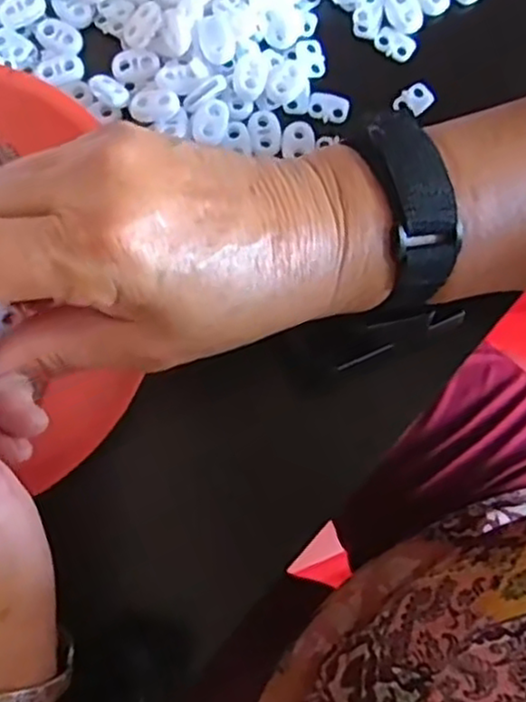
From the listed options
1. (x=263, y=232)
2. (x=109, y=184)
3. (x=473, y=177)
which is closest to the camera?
(x=109, y=184)

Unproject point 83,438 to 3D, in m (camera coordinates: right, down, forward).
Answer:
(-0.071, 0.034, 0.278)

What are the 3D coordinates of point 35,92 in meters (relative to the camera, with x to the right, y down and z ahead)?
(-0.098, -0.111, 0.297)

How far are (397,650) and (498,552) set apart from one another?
0.226 feet

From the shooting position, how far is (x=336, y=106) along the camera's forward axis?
0.333 metres

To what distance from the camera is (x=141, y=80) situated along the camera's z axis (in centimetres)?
32.7

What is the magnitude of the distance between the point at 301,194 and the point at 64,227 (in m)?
0.082

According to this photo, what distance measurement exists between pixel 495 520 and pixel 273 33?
29.1 centimetres

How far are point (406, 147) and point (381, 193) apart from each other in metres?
0.021

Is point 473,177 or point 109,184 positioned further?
point 473,177

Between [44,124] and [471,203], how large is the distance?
0.604 ft

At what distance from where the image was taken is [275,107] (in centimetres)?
33.0

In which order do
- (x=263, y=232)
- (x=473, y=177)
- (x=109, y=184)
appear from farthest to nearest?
(x=473, y=177), (x=263, y=232), (x=109, y=184)

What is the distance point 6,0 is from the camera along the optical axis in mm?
324

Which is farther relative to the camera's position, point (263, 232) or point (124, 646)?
point (124, 646)

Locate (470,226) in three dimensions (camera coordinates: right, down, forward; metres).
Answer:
(0.072, -0.044, 0.251)

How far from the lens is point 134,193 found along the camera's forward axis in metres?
0.195

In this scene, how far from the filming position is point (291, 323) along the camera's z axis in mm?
234

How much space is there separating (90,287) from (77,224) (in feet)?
0.058

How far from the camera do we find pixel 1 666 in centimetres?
21.8

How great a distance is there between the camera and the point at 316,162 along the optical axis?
0.809 feet

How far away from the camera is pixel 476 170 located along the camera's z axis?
252 millimetres

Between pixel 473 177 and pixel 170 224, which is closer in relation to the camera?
pixel 170 224
